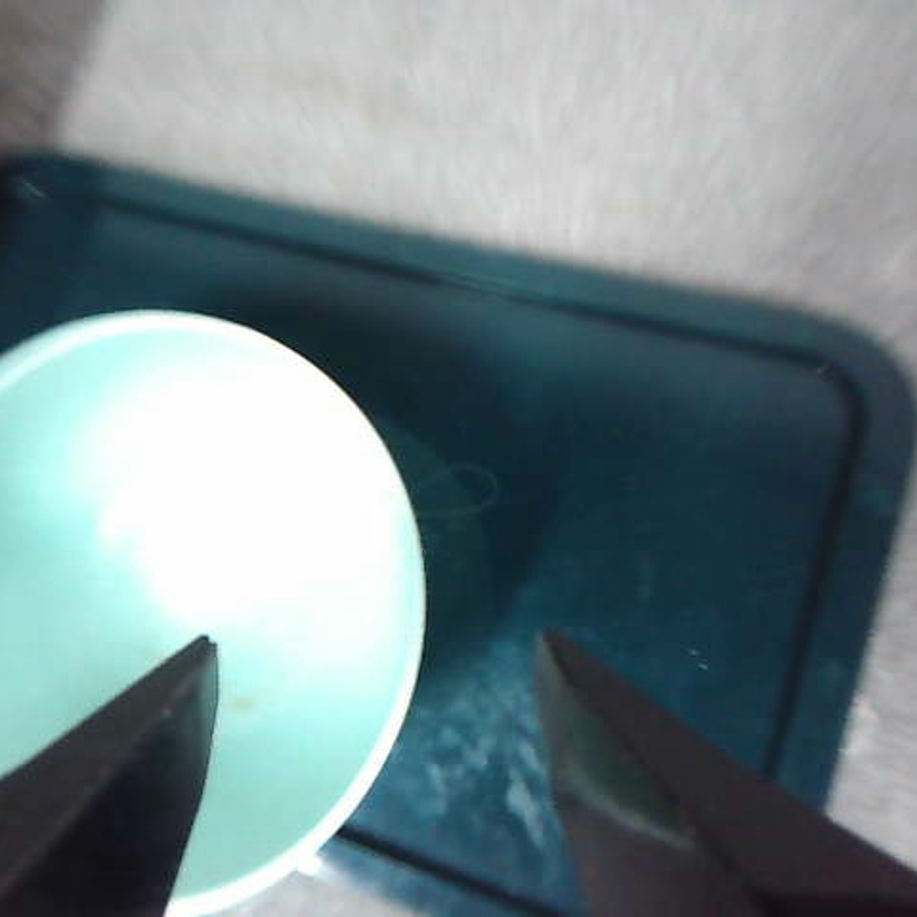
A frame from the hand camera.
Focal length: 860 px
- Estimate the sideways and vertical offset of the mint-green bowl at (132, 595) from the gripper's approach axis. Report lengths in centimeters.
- Move the gripper 6.5 cm left and 4.6 cm down.
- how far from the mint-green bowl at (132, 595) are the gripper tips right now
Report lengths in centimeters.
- About 12.6 cm straight-line.
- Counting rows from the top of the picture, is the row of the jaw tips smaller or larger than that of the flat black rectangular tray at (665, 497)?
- The row number is larger for the jaw tips.
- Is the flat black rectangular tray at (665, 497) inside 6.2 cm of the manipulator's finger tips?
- No
